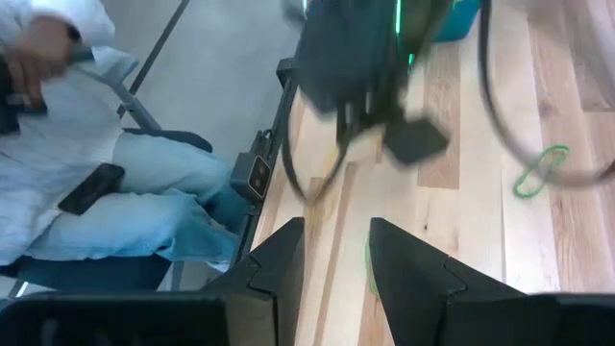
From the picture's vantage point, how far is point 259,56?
180.6cm

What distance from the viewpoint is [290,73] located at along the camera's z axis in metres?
0.500

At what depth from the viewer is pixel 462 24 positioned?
1.409ft

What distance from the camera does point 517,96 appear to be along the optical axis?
39.0cm

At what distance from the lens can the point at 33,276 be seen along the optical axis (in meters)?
0.742

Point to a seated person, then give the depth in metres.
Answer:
(107, 193), 0.758 metres

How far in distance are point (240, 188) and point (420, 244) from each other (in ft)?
1.014

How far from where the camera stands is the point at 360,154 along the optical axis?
1.326 feet

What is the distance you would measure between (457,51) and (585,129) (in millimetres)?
186

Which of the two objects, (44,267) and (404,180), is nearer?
(404,180)

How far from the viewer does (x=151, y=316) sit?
0.036m

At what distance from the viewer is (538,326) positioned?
0.038 m

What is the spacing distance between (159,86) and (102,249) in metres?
1.441

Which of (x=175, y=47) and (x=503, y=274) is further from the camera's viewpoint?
(x=175, y=47)

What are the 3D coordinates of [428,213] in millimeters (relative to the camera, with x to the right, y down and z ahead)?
(134, 44, 349)

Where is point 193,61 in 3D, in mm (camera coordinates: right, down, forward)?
(-712, -698, 1921)

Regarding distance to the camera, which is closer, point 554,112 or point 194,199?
point 554,112

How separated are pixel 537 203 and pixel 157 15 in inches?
105.00
